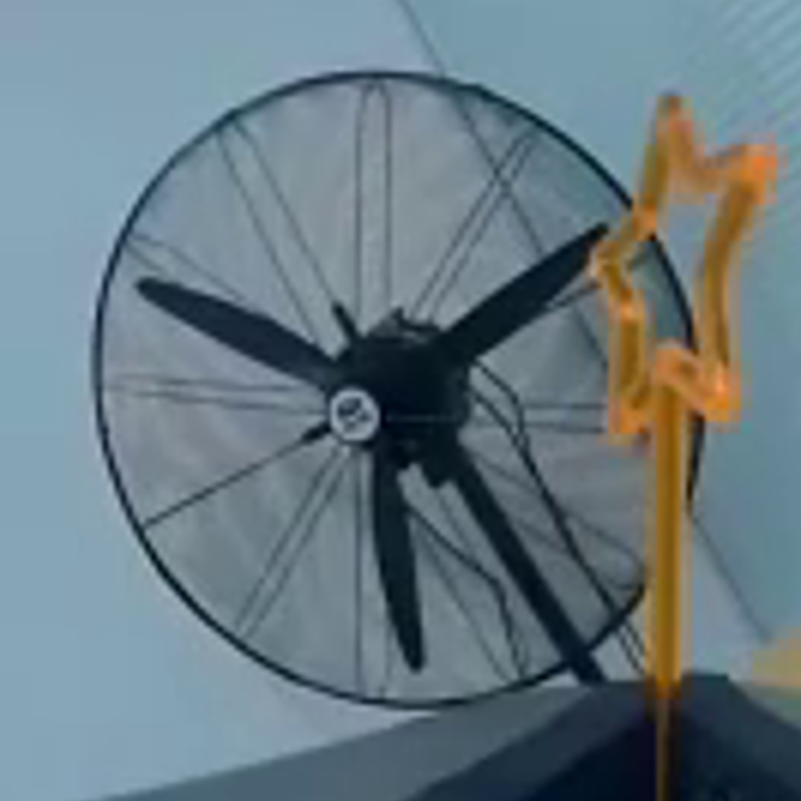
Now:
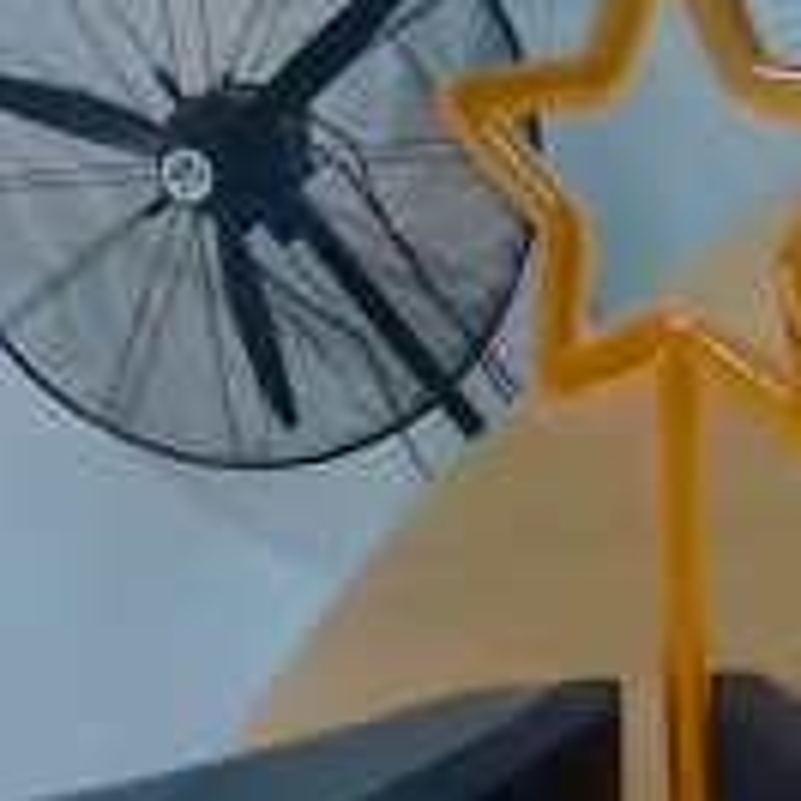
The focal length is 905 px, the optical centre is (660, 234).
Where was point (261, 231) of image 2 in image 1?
[415, 473]
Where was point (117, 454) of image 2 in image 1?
[239, 667]
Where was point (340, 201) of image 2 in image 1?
[496, 455]
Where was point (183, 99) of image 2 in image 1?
[357, 335]
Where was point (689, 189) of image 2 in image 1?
out of view
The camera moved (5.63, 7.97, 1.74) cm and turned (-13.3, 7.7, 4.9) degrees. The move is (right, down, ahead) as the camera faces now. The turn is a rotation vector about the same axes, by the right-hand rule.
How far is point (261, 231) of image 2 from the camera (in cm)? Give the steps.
Same point in image 1: (415, 473)
Lens distortion: too large to triangulate
Depth ≈ 106.4 cm
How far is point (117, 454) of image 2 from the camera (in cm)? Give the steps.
Same point in image 1: (239, 667)
Lens distortion: too large to triangulate
Depth ≈ 120.6 cm
